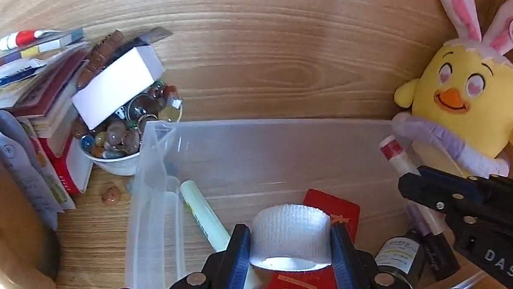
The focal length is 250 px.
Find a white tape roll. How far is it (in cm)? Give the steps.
Location: (290, 235)
Endpoints: (252, 237), (329, 237)
Size in the image = 329 − 252 = 77 px
Actual size ≈ 3.6 cm
Depth = focal length × actual size ÷ size in the image = 250 × 3.6 ÷ 77 = 11.7 cm
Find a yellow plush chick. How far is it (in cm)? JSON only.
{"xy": [469, 89], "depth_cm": 22.3}
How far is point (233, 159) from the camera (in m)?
0.210
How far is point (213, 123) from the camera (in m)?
0.176
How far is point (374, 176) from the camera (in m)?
0.276
